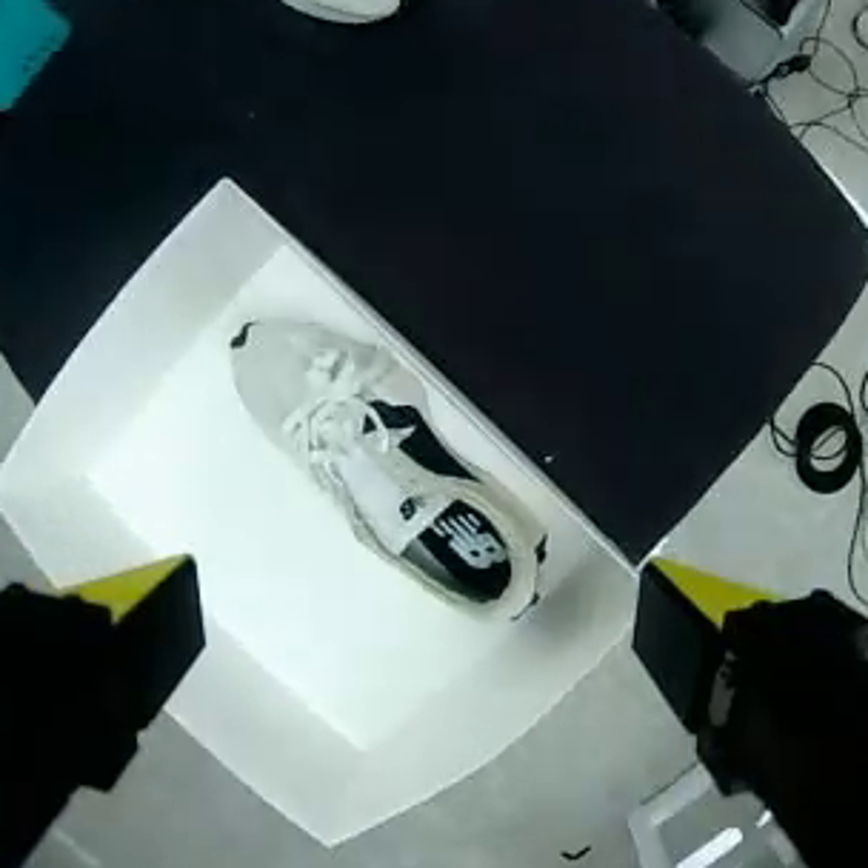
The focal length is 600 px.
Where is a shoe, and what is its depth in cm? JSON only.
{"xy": [332, 401], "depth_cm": 40.7}
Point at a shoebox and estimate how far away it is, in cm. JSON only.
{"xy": [346, 692], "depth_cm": 47.6}
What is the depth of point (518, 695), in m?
0.36
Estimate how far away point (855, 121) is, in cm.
115.2
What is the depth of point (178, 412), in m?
0.50
